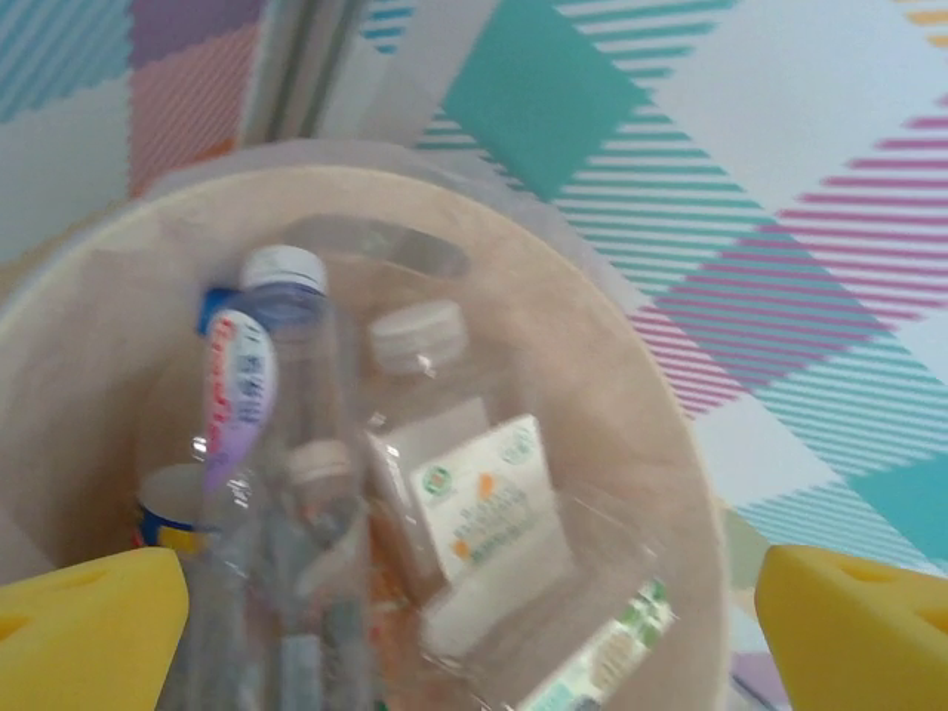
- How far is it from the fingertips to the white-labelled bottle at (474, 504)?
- About 15.0 centimeters.
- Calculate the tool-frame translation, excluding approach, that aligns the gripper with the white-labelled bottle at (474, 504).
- 0.3 centimeters right, 8.8 centimeters down.
